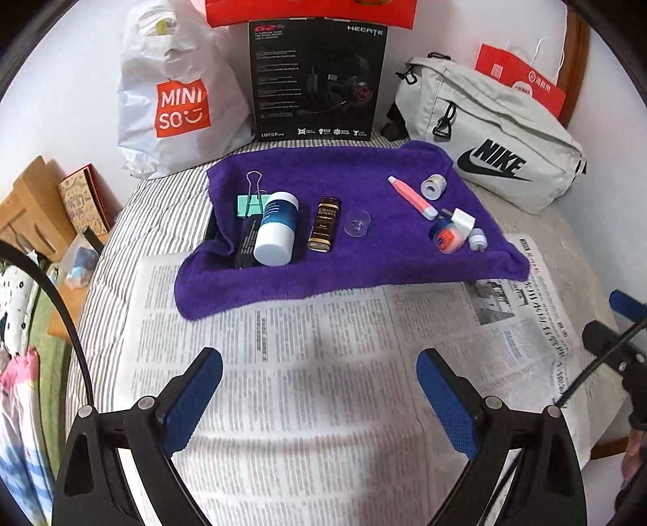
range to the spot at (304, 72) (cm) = 28.4
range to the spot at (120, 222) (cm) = 28.6
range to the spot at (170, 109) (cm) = 23.6
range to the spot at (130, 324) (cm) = 20.2
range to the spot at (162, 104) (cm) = 22.9
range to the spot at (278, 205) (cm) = 23.9
